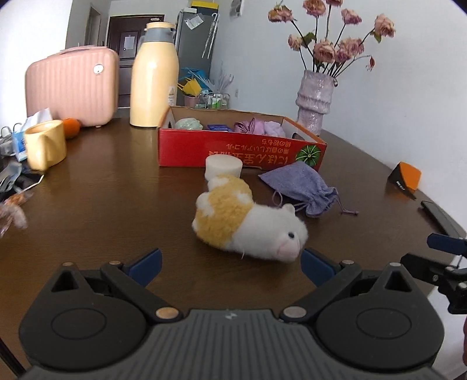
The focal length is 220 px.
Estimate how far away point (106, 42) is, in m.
3.11
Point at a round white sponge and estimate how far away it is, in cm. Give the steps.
Position in the image: (224, 167)
Edges: (205, 168), (242, 163)
Apparent size = √((242 - 205)² + (168 - 163)²) = 37 px
Physical size ≈ 6.0 cm
Depth = focal length · physical size / apparent size = 220 · 6.0 / 37 = 35.7 cm
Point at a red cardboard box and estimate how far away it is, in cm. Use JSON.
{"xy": [233, 149], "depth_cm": 37.7}
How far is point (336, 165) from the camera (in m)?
0.52
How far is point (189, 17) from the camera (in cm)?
222.6
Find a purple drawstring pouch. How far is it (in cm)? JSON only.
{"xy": [301, 188], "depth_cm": 32.0}
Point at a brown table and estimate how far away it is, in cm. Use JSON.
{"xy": [117, 205], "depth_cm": 26.5}
